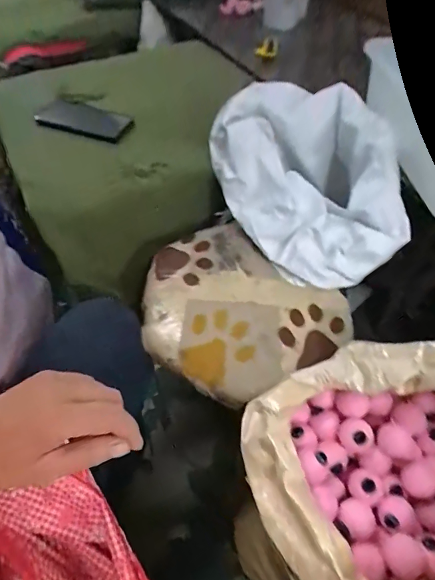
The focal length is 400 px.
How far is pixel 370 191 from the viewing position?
1.939ft

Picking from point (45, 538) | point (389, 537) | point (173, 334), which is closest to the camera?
point (45, 538)

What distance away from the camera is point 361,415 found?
20.54 inches

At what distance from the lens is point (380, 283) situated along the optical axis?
100.7 centimetres

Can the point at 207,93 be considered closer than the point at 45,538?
No

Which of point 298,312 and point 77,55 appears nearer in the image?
point 298,312

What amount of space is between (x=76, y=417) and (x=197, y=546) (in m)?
0.643

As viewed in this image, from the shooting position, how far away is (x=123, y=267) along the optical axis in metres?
0.773

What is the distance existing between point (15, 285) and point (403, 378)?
53.9cm

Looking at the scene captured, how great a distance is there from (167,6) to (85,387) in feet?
3.567

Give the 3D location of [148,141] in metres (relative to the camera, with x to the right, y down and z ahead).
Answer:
(-0.154, -0.331, 0.887)

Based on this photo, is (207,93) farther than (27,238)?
Yes

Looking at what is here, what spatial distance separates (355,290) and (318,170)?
44.4 centimetres

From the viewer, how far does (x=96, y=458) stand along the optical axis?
30.2 centimetres

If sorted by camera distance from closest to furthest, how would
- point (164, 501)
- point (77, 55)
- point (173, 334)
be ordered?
point (173, 334), point (164, 501), point (77, 55)

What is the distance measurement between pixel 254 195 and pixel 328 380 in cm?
29.6

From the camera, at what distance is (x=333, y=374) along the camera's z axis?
0.508 m

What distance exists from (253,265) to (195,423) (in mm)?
462

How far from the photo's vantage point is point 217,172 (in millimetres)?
641

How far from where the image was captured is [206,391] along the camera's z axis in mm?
524

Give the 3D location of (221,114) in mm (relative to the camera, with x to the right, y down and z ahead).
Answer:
(7, -276, 626)

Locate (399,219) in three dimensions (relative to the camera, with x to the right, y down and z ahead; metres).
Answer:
(0.266, -0.104, 0.581)

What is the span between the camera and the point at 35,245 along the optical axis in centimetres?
66.9
